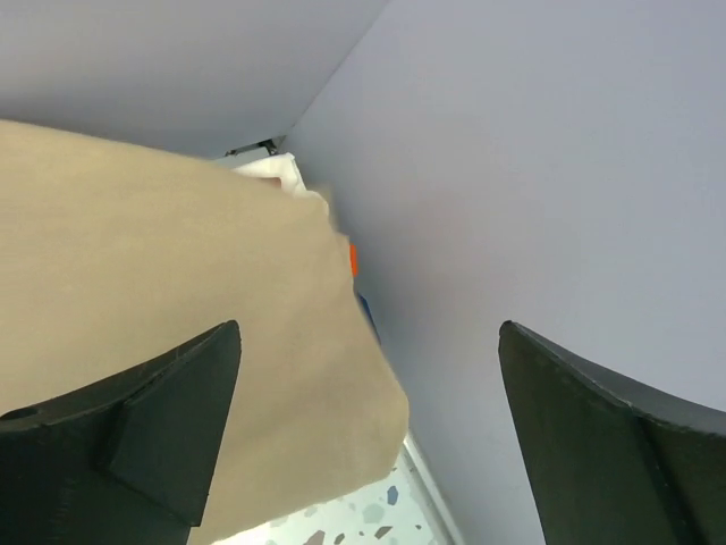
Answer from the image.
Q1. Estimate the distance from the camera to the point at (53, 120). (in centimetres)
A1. 26 centimeters

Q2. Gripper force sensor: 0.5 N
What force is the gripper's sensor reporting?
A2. The gripper's force sensor reports 0.5 N.

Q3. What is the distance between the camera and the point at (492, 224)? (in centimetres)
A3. 28 centimeters

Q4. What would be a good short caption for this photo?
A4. A robot's gripper reaches toward a piece of tan material beside a plain pale wall.

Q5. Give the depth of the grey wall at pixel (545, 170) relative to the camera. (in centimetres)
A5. 25 centimeters

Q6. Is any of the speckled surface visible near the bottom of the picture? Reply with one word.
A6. Yes

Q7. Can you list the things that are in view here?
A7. In view are two dark gripper fingers, a large tan sheet-like item, bits of white, orange and blue behind it, pale grey walls and a speckled floor-like surface.

